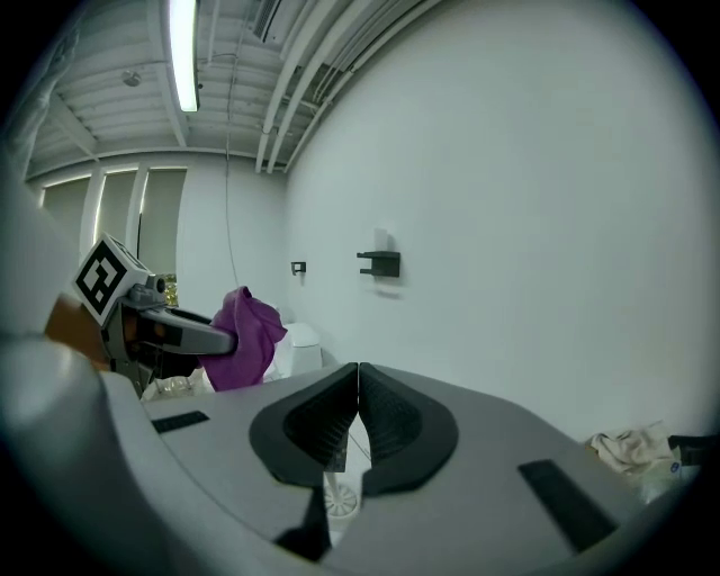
In the actual world, point (243, 145) is how far from point (399, 128)?
(a) 5.569 m
(b) 2.606 m
(c) 25.427 m
(d) 11.900 m

b

What is the Euclidean distance between point (448, 287) and point (435, 334)?
(a) 0.086 m
(b) 0.162 m

b

Is the gap between the camera and point (389, 200) smaller than 1.5 m?
(a) No
(b) Yes

b

Point (435, 334) nearer to the lens than point (514, 344)?
(a) Yes
(b) No

b

Could you figure out which of point (399, 128) and point (243, 145) is farther away?
(a) point (243, 145)
(b) point (399, 128)

a

Looking at this photo, is point (487, 268) or point (448, 287) farther from where the picture was taken?
(a) point (487, 268)
(b) point (448, 287)

b

How far is point (487, 268) away from point (389, 200)?
(a) 1.376 m
(b) 0.665 m
(c) 0.957 m
(d) 0.463 m

d

